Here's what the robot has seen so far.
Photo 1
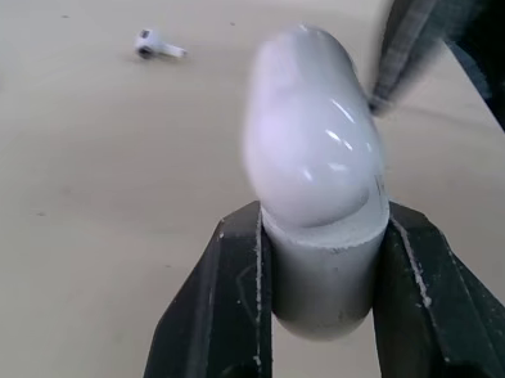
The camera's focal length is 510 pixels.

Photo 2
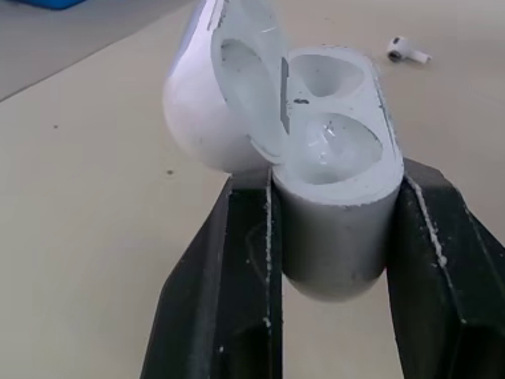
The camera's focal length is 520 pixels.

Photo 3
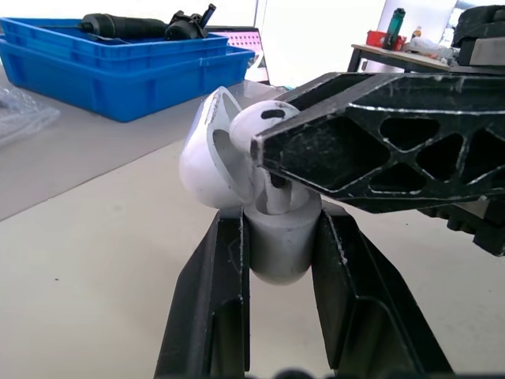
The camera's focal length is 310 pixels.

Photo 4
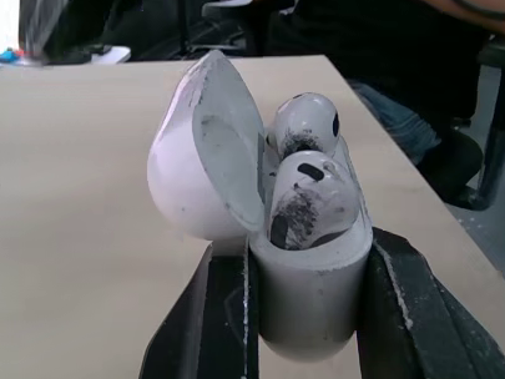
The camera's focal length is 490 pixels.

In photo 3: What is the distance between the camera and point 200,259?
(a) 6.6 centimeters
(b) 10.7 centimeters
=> a
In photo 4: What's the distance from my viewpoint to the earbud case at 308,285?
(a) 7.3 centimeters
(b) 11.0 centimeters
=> a
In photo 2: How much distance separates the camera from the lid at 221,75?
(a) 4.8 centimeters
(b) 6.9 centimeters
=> b
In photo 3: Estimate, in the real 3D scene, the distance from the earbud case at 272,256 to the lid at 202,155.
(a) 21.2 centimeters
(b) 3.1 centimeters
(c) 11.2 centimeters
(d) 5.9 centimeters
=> b
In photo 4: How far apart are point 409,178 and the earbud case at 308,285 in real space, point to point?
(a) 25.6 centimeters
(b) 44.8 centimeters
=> a
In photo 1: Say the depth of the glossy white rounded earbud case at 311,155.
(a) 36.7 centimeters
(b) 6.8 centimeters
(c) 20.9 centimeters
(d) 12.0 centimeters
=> b
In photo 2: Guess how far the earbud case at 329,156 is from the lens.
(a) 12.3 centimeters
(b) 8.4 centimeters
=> b
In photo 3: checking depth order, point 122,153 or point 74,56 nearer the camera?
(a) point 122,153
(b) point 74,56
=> a
